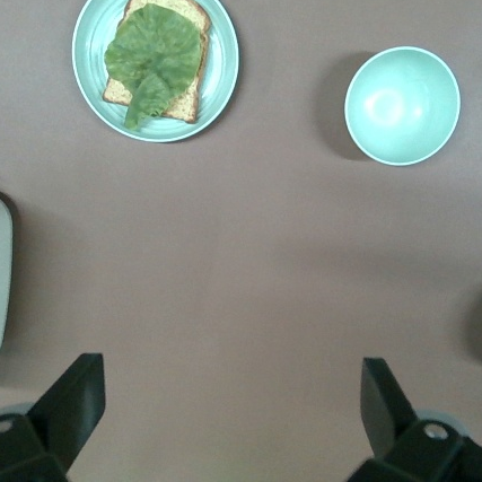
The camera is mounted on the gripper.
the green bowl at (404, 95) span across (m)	0.135
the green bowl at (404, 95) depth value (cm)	54.3
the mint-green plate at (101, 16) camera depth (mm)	520
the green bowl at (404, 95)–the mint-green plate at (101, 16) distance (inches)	15.0
